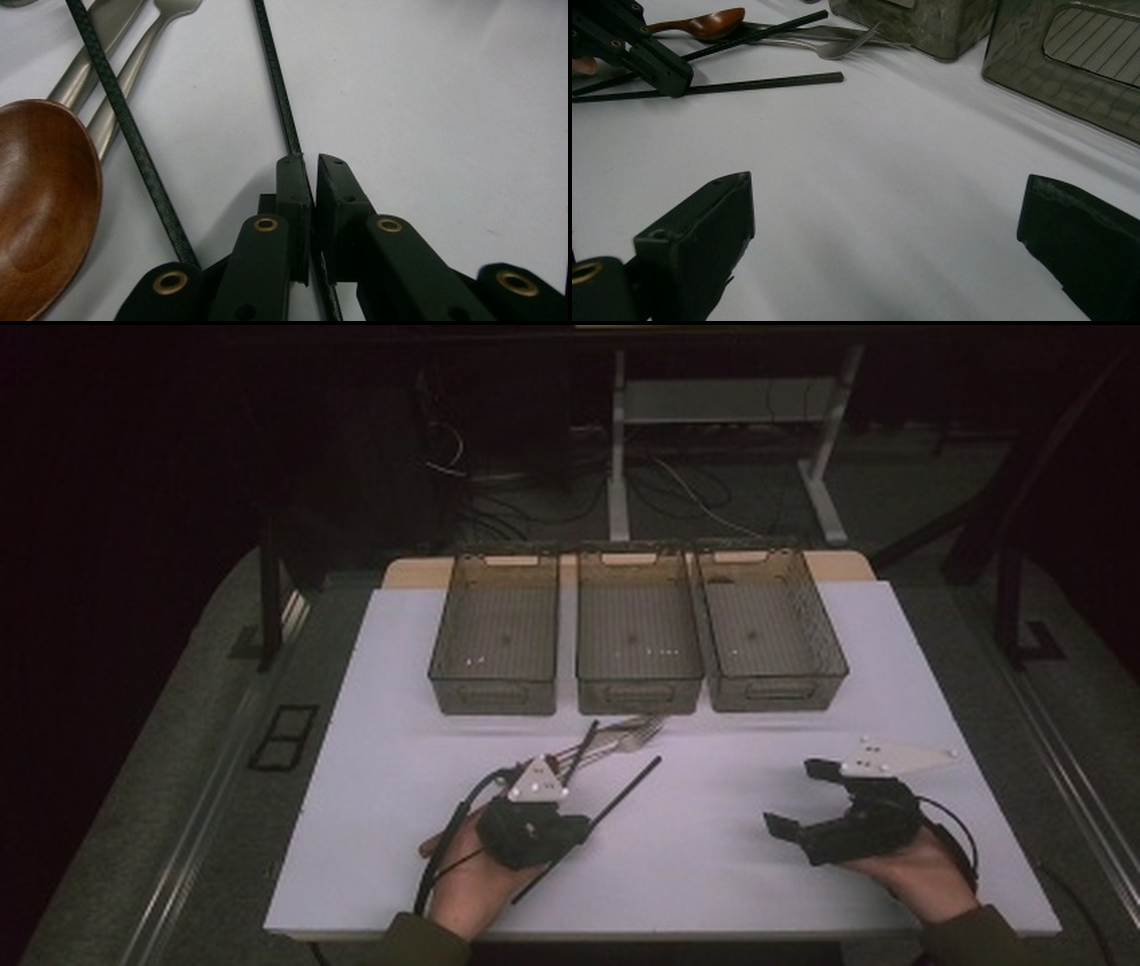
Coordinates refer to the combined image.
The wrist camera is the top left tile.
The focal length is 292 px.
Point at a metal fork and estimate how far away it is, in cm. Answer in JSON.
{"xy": [134, 74], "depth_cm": 12.8}
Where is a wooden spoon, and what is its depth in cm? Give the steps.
Pixel: (41, 201)
Endpoints: (50, 102), (50, 304)
Apparent size = 304 − 102 = 202 px
Physical size ≈ 5.9 cm
Distance from the camera = focal length × physical size / apparent size = 292 × 5.9 / 202 = 8.5 cm
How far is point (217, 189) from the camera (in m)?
0.111
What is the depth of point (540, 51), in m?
0.186
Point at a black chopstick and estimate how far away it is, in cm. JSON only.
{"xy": [279, 94], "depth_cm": 13.6}
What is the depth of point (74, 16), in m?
0.135
